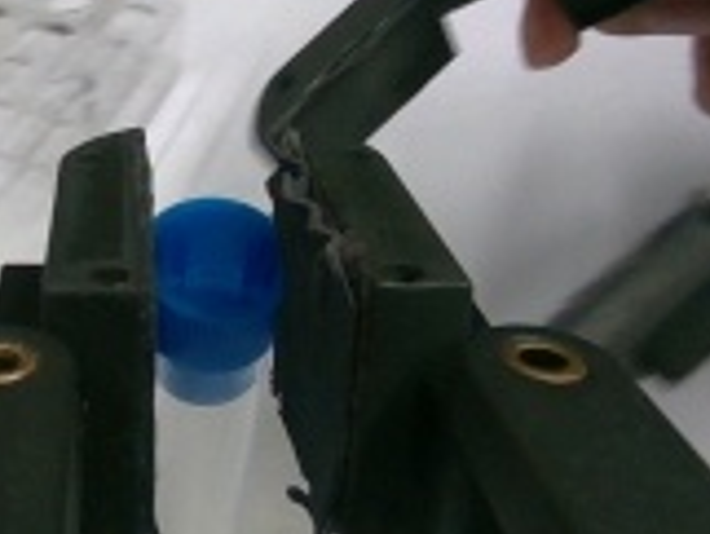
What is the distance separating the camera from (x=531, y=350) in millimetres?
79

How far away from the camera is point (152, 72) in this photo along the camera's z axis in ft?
1.213

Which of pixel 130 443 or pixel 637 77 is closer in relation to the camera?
pixel 130 443

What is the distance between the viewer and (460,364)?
0.077 meters

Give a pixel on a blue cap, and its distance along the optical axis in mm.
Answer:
(213,284), 92 mm

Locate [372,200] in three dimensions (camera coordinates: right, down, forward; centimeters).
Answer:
(0.1, -0.6, 9.1)

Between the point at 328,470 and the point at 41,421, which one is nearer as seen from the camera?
the point at 41,421

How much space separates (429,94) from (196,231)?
307mm

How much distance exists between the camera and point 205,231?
0.311 feet

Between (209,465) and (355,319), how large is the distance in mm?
65

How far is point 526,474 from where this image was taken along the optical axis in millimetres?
66

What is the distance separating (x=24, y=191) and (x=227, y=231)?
9.78 inches

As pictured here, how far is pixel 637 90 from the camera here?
41.3 centimetres

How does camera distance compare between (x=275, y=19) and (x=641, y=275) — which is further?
(x=275, y=19)

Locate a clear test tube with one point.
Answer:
(205, 500)

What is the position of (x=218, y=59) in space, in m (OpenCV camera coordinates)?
(-0.055, -0.085, 0.386)

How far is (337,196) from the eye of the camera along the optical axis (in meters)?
0.091

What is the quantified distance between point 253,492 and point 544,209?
0.154 m

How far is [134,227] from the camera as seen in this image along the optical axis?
0.277 feet
